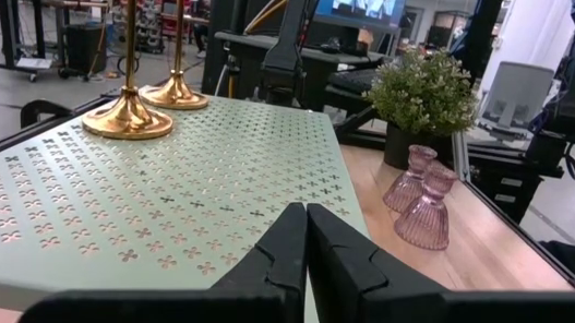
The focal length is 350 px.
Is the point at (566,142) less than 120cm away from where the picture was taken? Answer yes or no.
yes
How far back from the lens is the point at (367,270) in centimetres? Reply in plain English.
Depth: 6.6cm.
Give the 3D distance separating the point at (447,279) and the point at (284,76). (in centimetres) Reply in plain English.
Close to 45.8cm.
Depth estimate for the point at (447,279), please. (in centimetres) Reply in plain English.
Estimated at 35.0cm.
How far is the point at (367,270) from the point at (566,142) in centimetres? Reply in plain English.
77.7cm or so.
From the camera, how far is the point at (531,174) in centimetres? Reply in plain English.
I'd say 65.0cm.
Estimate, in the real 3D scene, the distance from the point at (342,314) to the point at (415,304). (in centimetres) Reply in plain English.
Somewhere around 3.1cm.
